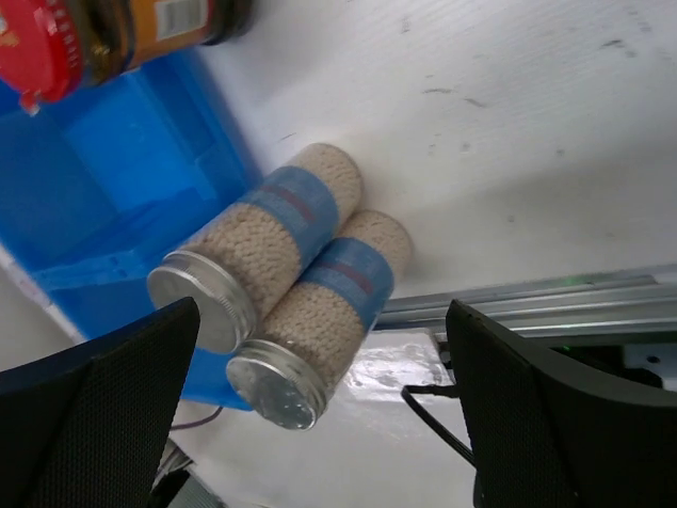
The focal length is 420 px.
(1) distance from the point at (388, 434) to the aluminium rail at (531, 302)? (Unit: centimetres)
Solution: About 26.3 centimetres.
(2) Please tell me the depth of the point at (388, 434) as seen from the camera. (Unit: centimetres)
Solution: Depth: 47.7 centimetres.
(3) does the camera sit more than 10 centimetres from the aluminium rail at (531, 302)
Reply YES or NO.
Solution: YES
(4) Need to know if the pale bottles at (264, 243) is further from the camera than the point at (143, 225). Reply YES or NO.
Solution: NO
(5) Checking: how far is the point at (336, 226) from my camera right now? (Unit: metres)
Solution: About 0.273 metres from the camera.
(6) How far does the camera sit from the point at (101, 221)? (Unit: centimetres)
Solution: It's 45.0 centimetres away.
